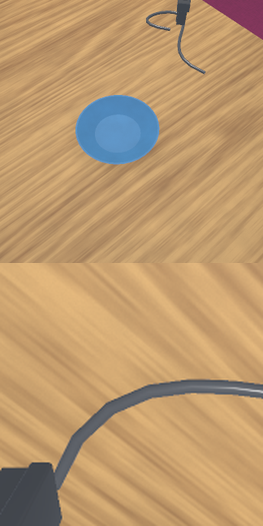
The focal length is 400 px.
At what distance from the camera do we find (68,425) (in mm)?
207

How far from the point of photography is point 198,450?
202 mm

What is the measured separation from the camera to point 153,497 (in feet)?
0.712

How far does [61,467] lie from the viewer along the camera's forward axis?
0.687 feet

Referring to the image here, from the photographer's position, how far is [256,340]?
0.585 feet

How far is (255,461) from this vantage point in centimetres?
20.1

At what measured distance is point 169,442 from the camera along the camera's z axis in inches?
8.00

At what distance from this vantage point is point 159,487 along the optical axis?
21.4 cm

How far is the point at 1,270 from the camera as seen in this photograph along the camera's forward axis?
0.184m
